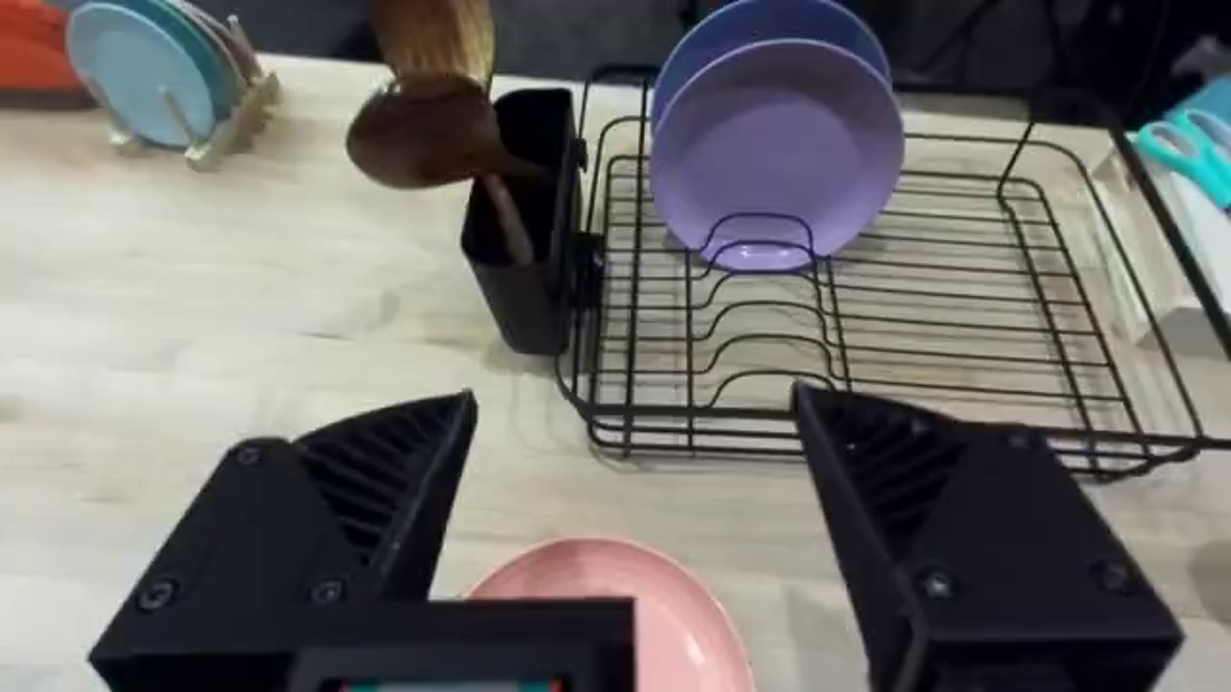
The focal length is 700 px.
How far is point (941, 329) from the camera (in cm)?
52.1
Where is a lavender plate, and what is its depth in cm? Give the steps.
Position in the image: (779, 141)
Edge pixels: (653, 154), (903, 154)
Span in the image = 903 − 653 = 250 px
True span ≈ 17.1 cm
Depth = focal length × true span ÷ span in the image = 700 × 17.1 ÷ 250 = 47.9 cm
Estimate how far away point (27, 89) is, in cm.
61.1
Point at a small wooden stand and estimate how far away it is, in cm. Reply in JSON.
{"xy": [233, 135], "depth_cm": 60.8}
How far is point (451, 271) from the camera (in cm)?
53.8
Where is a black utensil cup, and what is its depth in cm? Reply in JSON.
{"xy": [524, 289], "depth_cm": 39.7}
